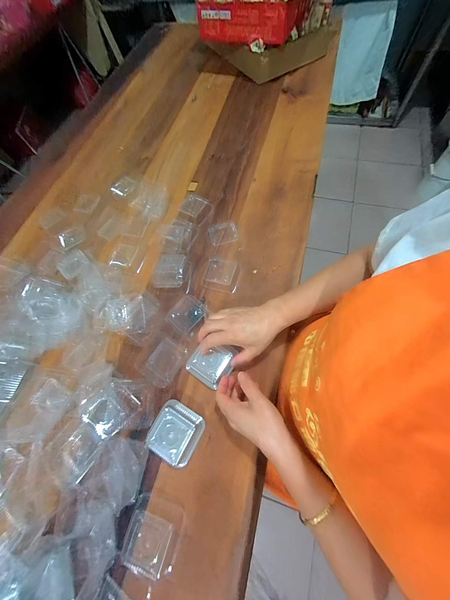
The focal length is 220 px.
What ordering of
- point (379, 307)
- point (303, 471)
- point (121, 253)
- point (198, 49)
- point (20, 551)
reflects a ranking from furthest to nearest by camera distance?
point (198, 49)
point (121, 253)
point (20, 551)
point (303, 471)
point (379, 307)

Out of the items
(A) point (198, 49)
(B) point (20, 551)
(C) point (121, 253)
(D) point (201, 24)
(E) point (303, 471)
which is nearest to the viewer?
(E) point (303, 471)

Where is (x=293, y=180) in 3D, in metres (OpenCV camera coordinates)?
(0.188, -0.323, 0.585)

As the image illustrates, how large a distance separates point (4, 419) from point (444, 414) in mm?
617

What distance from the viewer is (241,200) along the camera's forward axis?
59.7cm

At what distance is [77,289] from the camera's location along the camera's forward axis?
47.4 cm

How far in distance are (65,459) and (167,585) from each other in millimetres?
242

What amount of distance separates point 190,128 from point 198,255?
52.4cm

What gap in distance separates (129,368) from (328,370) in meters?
0.36

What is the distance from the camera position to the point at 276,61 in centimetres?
68.7

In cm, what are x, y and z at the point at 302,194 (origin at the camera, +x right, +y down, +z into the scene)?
(20.5, -27.4, 56.3)

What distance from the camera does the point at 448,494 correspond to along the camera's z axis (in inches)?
4.85

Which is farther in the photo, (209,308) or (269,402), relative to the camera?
(209,308)

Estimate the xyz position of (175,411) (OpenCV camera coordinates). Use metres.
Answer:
(-0.086, 0.195, 0.383)

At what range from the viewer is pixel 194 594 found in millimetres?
319

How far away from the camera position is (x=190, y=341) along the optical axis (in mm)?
459

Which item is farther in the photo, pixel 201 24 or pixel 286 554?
pixel 286 554

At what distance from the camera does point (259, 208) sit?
22.88 inches

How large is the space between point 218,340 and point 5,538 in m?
0.40

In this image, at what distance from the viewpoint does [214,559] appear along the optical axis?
1.086 feet

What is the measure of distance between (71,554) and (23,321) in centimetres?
38.8

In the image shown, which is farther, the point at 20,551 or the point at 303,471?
the point at 20,551

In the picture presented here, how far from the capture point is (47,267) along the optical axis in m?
0.56
